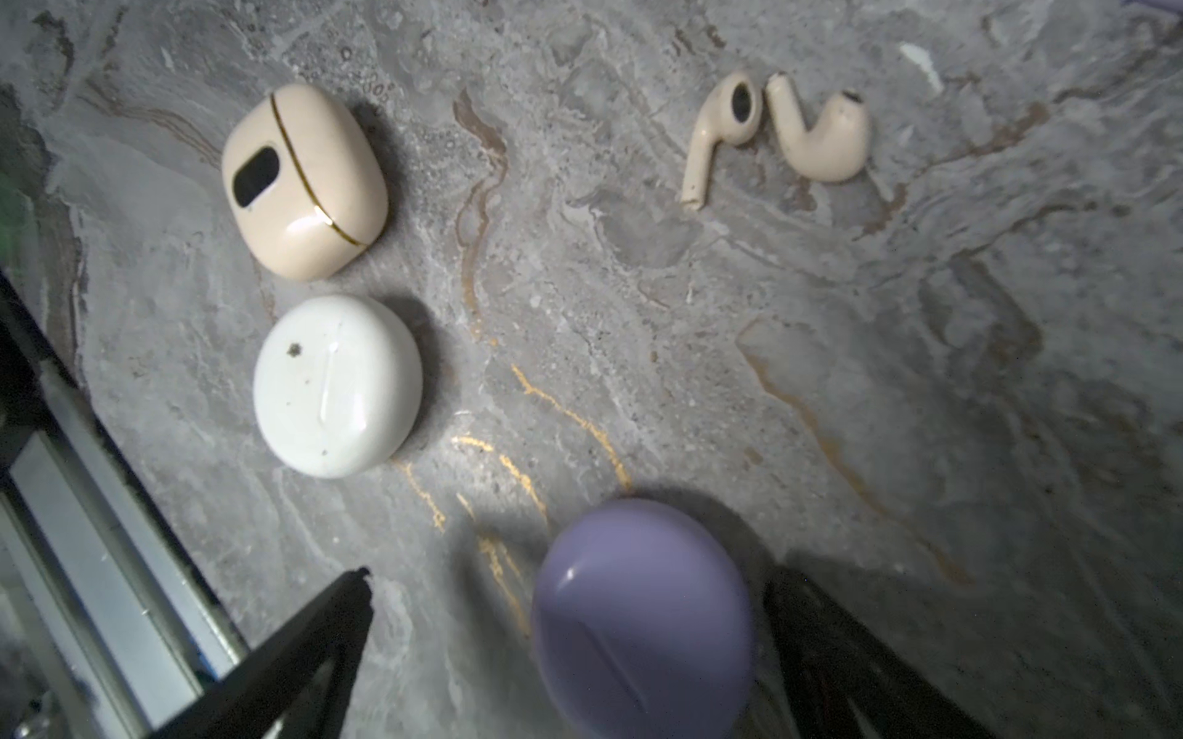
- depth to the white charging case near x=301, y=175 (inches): 4.5
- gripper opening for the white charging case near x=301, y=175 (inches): 1.7
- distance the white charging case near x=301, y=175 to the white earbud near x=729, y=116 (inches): 4.5
